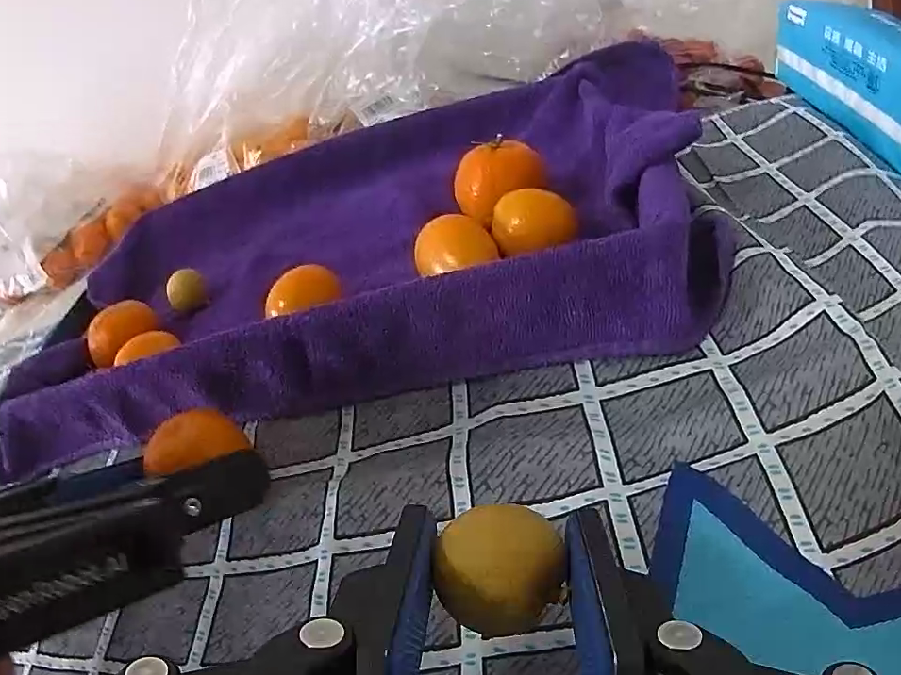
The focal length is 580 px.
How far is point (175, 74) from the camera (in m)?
0.38
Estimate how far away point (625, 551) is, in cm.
13.7
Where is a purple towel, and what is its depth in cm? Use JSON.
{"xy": [643, 273], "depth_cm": 17.4}
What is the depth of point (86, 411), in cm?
21.0
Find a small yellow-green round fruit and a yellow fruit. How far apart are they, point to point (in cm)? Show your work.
Small yellow-green round fruit: pixel (497, 562), depth: about 10.2 cm
Yellow fruit: pixel (528, 222), depth: about 21.3 cm
Gap across the image: about 9.2 cm
Depth gap = 21.3 - 10.2 = 11.1 cm
Distance = sqrt(gap across the image^2 + depth gap^2) = sqrt(9.2^2 + 11.1^2) = 14.4 cm
